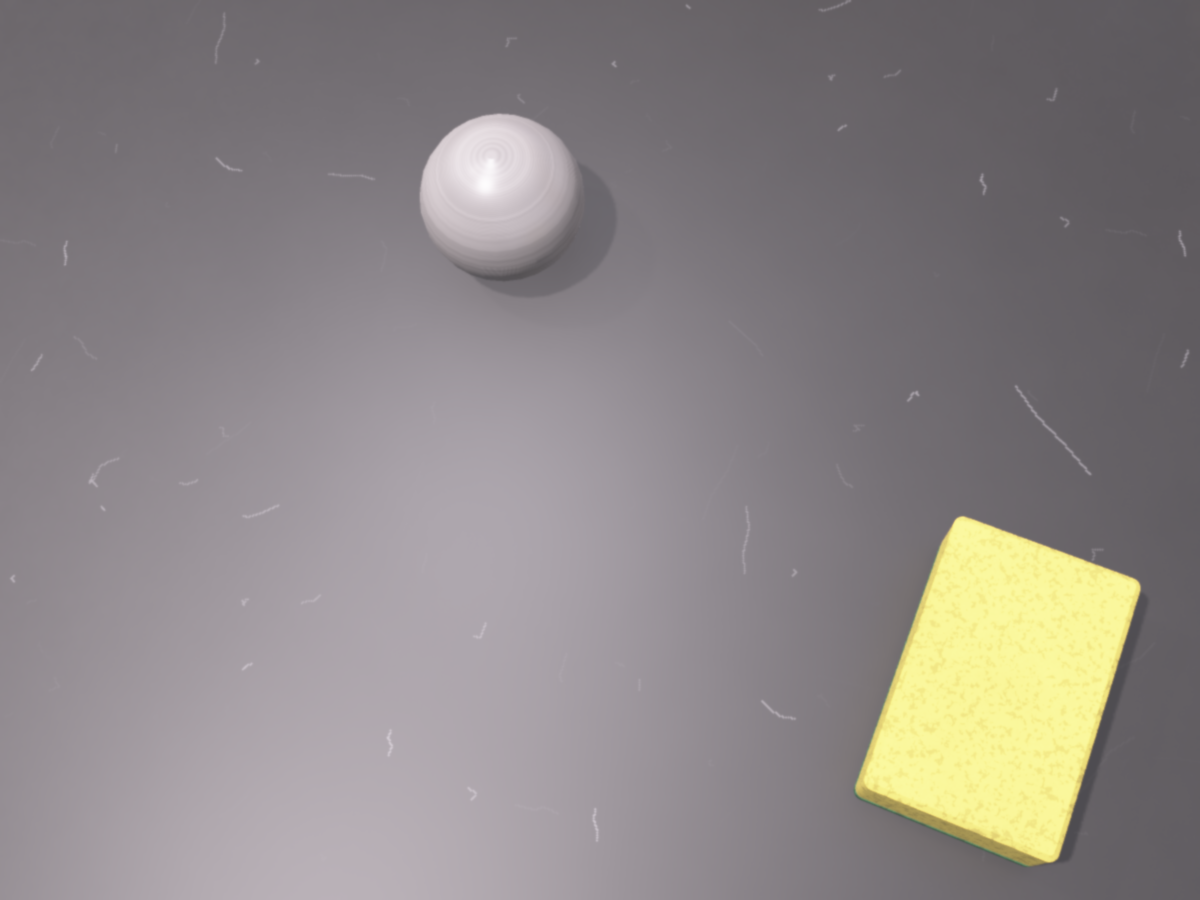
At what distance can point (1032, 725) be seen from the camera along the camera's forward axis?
0.486 meters

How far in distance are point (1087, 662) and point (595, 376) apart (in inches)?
8.65

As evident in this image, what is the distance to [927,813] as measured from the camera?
1.580ft

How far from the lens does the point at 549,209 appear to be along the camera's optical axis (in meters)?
0.547

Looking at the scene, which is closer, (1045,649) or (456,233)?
(1045,649)

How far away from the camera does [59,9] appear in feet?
2.160

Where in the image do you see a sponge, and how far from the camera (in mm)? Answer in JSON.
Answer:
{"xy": [999, 693], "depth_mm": 490}

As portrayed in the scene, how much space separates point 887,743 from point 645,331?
19.7 cm

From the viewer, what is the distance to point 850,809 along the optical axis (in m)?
0.517

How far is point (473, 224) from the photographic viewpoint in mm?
544

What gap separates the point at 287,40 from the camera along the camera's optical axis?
645 mm

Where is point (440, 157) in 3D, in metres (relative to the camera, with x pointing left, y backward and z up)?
(0.062, -0.551, 0.114)

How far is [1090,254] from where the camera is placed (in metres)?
0.584

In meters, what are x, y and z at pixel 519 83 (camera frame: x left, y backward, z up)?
(0.036, -0.629, 0.164)

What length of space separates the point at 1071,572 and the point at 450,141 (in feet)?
0.935

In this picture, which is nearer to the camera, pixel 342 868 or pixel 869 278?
pixel 342 868

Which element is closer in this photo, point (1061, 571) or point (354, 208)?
point (1061, 571)

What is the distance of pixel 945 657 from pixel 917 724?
0.085 ft
